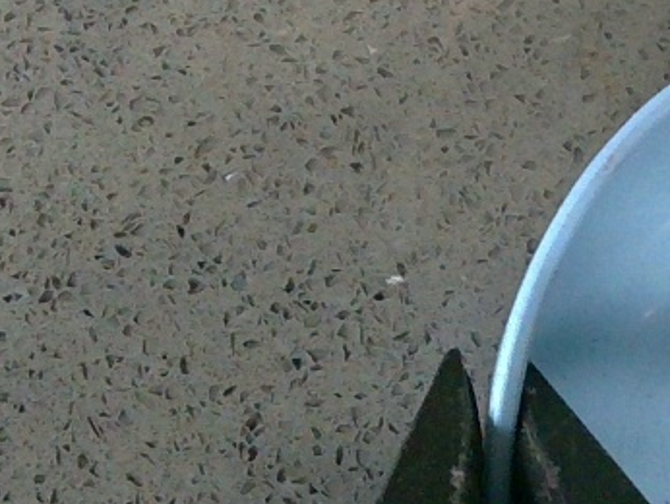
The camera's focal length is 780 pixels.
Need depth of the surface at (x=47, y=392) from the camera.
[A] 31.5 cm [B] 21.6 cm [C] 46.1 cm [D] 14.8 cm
D

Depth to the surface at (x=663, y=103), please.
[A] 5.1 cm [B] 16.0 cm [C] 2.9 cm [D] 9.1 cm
D

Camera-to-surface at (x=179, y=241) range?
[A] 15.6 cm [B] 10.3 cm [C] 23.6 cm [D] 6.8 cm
A

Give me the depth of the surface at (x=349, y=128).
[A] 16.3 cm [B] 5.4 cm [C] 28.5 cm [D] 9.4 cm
A

